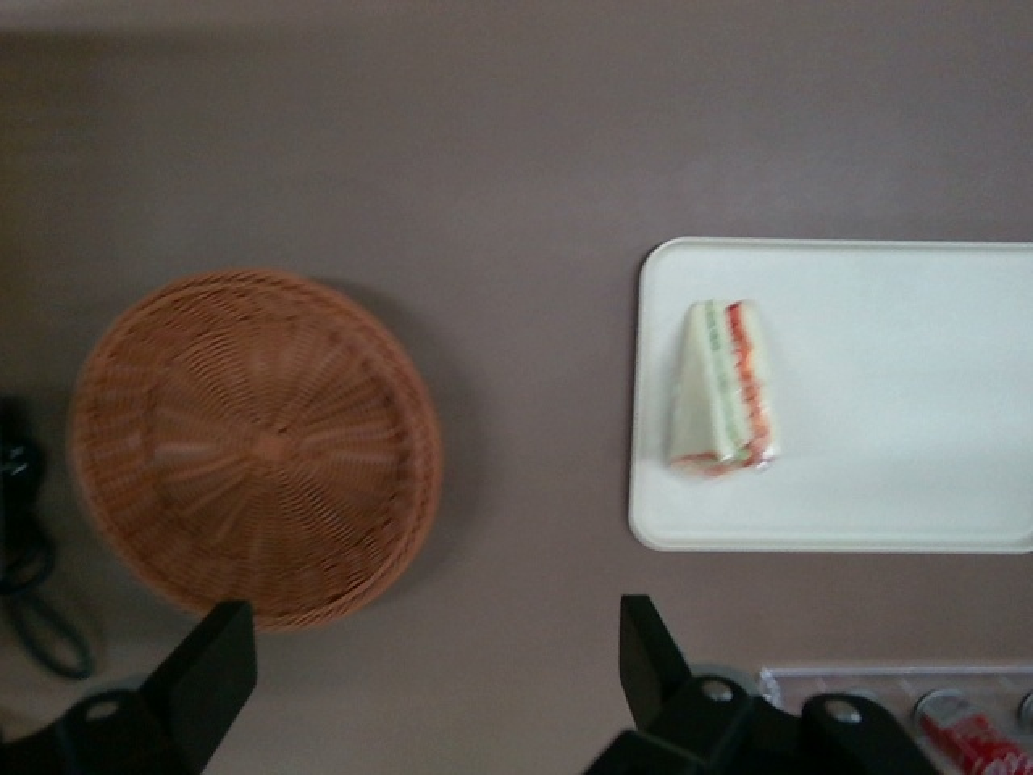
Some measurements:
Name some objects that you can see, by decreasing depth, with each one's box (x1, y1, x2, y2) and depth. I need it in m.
red soda can: [915, 689, 1033, 775], 0.566 m
brown wicker basket: [69, 271, 442, 630], 0.530 m
white tray: [629, 239, 1033, 552], 0.528 m
wrapped sandwich: [670, 300, 778, 476], 0.461 m

